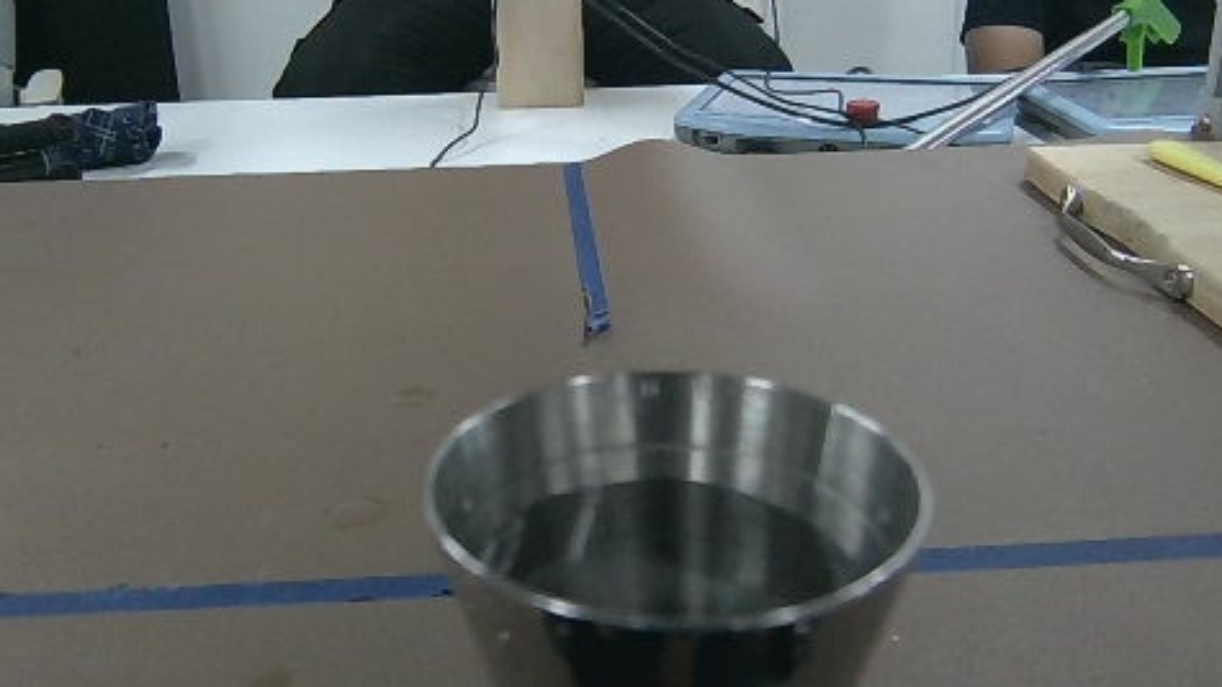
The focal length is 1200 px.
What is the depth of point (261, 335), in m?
0.467
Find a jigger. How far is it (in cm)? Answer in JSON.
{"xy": [677, 546], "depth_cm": 20.2}
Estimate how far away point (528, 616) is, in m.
0.149
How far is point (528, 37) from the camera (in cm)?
126.0
